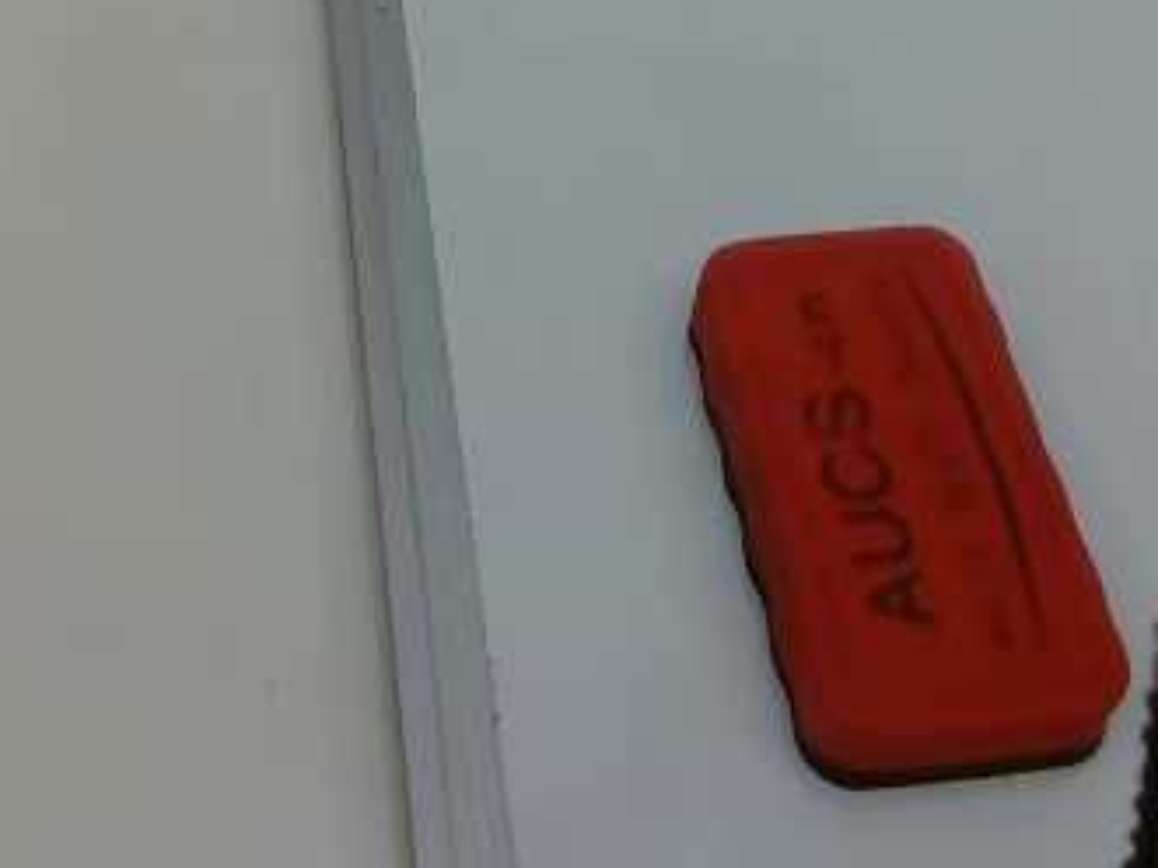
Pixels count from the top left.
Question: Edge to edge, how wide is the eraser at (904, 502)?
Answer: about 0.059 metres

